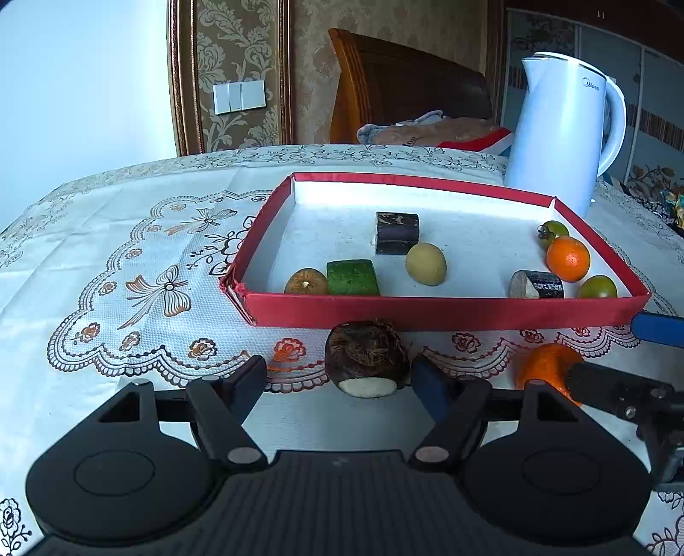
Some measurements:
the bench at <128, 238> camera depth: 281 mm.
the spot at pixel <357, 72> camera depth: 1004 mm.
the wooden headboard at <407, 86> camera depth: 1258 mm.
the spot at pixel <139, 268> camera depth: 240 mm.
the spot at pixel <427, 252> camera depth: 217 mm.
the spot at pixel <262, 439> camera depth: 133 mm.
